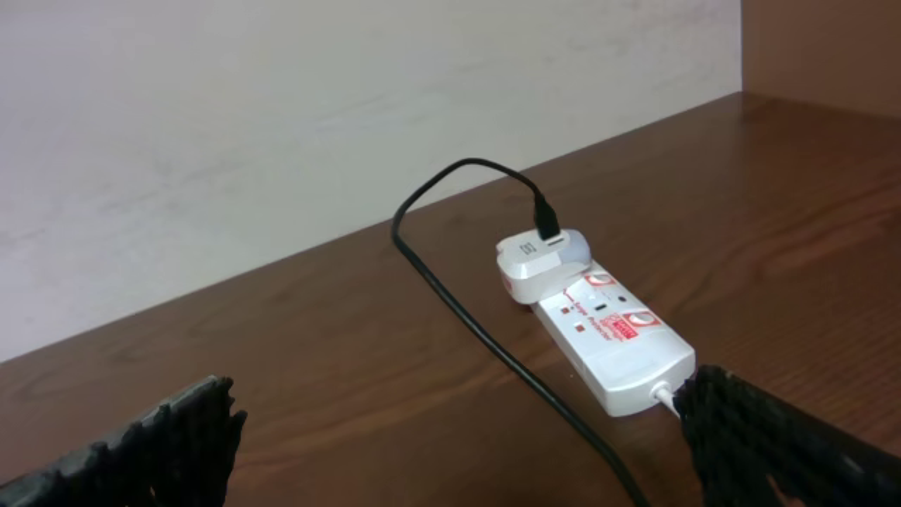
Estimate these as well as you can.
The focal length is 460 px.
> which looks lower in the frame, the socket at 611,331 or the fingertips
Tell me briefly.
The fingertips are lower in the frame.
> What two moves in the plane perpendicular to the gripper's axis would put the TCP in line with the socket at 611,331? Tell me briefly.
Go 0.108 m right and 0.101 m down.
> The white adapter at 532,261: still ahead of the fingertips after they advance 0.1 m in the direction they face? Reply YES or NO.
YES.
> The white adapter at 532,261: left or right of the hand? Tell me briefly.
Should be right.
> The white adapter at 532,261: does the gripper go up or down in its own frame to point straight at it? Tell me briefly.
It's down in the gripper's frame.
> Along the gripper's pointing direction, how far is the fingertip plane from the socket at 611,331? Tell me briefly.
Approx. 0.180 m.
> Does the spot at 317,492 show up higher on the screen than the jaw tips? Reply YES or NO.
NO.
